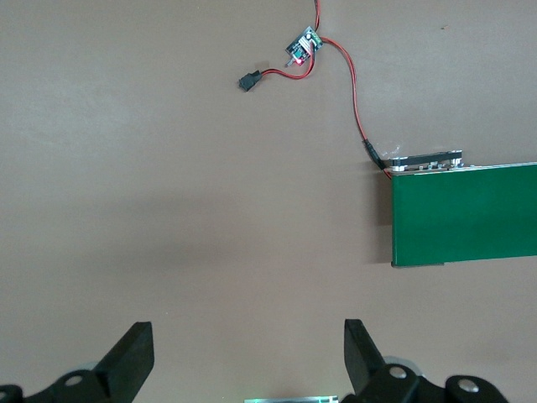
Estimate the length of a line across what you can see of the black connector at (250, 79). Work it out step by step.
Real span ~ 3.8 cm
Edge pixels: (241, 87), (259, 72)
Span in the image = sqrt((259 - 241)**2 + (87 - 72)**2) = 23 px
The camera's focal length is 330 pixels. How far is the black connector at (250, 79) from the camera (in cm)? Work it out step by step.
Distance = focal length * real span / span in the image = 330 * 3.8 / 23 = 54.5 cm
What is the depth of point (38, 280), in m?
0.626
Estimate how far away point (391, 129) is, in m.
0.549
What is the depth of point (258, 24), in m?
0.518
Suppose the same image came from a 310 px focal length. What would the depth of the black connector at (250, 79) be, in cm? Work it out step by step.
Distance = focal length * real span / span in the image = 310 * 3.8 / 23 = 51.2 cm
